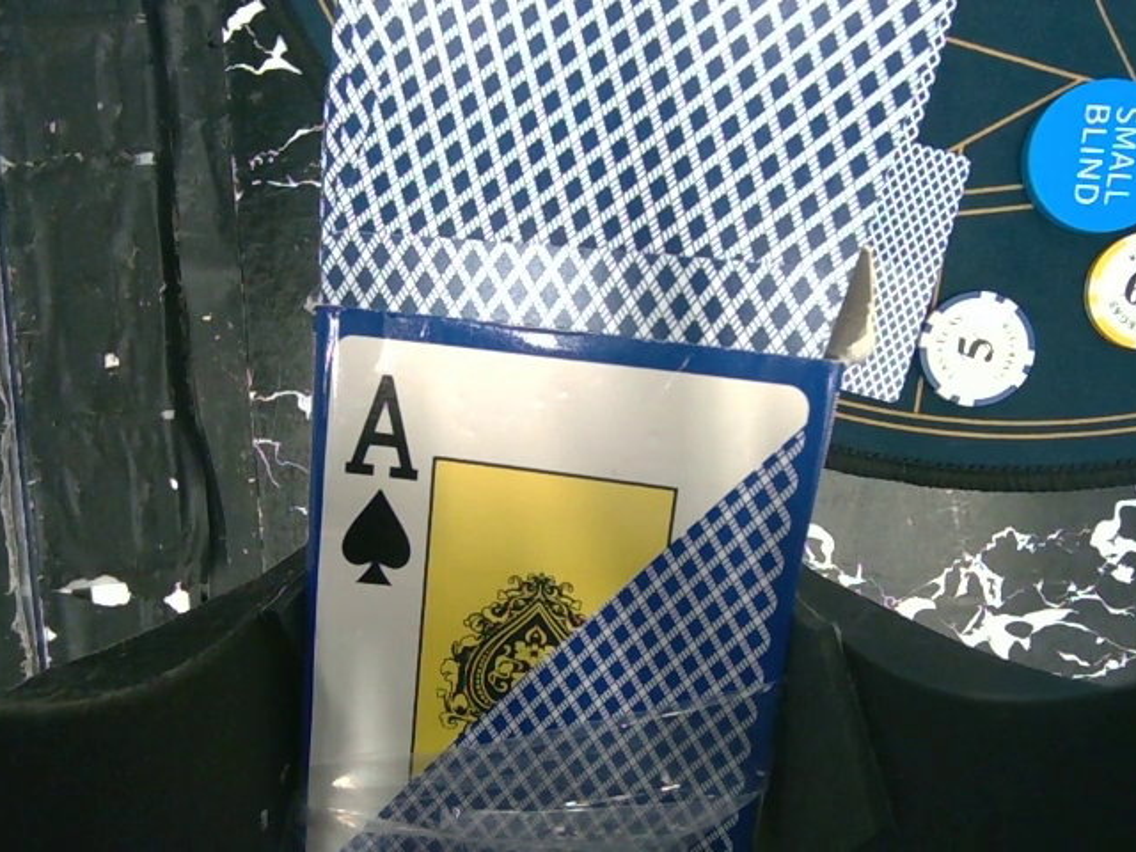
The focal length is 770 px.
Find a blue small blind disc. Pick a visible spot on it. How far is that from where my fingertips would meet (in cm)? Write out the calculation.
Where the fingertips would meet: at (540, 532), depth ≈ 14.9 cm
Blue small blind disc: at (1131, 155), depth ≈ 25.4 cm
Ahead = object depth - fingertip depth = 25.4 - 14.9 = 10.5 cm
Right of the fingertips ≈ 19.6 cm
Down from the fingertips ≈ -11.2 cm
Distance = √(ahead² + right² + down²) = √(10.5² + 19.6² + (-11.2)²) = 24.9 cm
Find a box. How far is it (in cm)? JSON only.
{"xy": [542, 586], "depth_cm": 9.8}
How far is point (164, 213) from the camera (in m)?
0.290
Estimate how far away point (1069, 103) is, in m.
0.255
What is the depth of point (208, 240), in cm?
28.9
